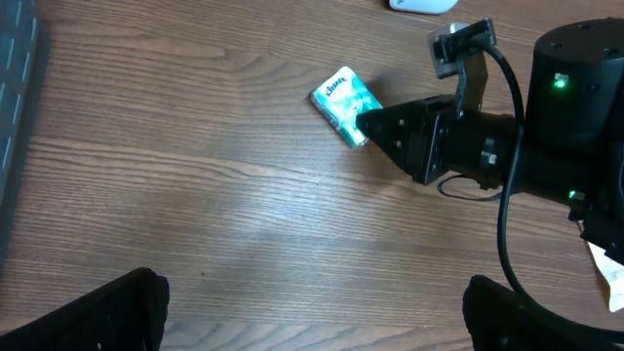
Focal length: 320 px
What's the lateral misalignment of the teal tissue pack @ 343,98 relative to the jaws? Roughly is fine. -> 3 cm right
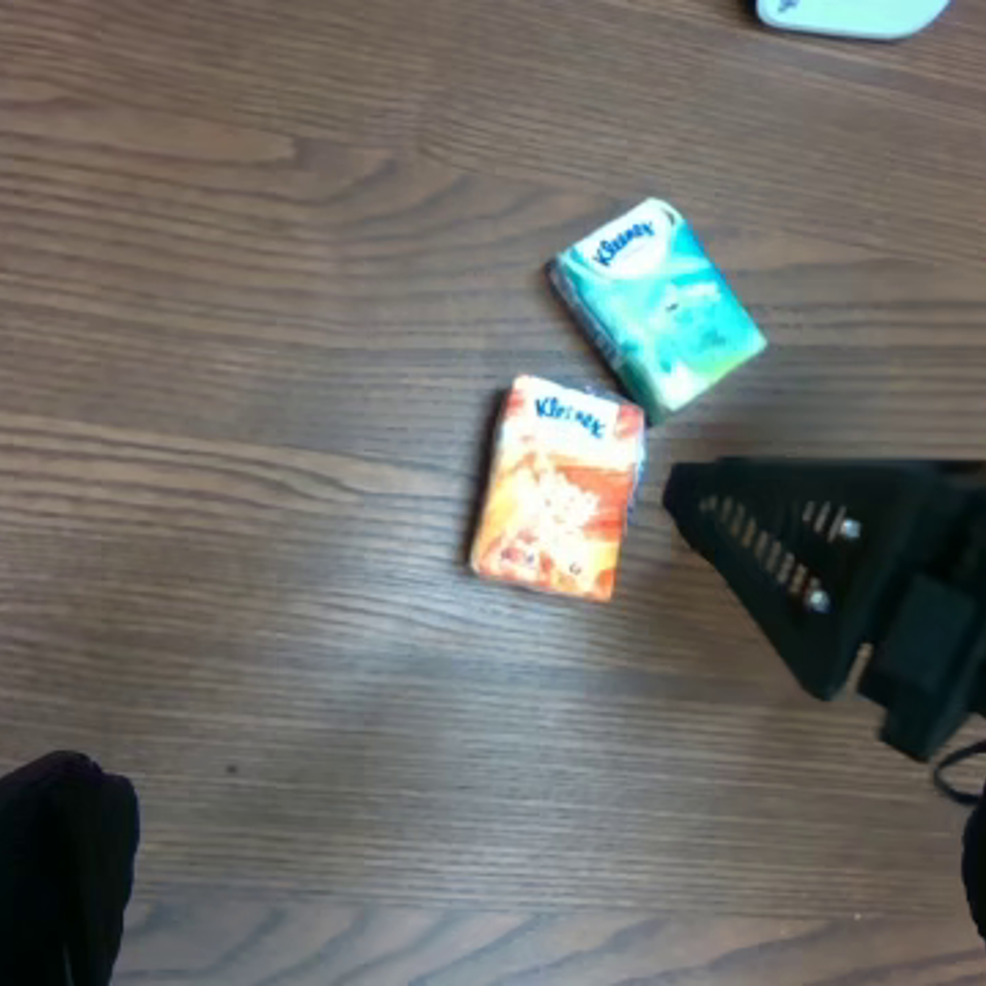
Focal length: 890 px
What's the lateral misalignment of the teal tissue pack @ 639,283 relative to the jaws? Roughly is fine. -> 4 cm right
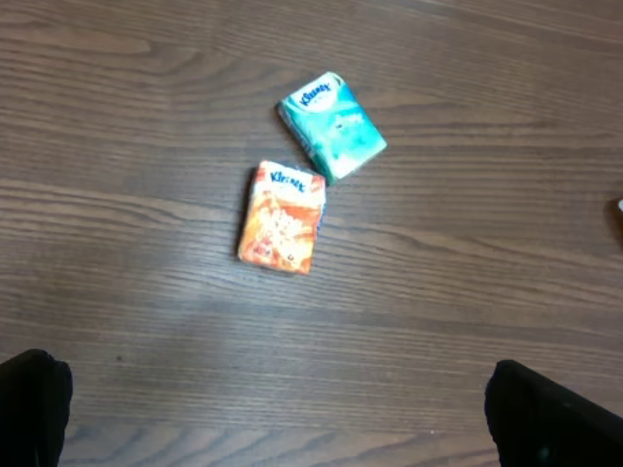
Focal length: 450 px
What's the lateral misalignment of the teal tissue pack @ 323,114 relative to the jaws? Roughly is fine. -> 4 cm right
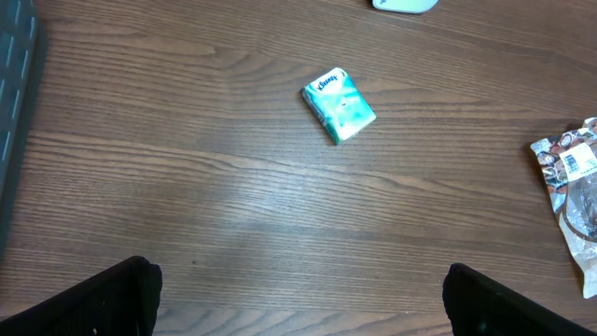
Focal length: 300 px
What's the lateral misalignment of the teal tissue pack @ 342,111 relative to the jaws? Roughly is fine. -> 5 cm right
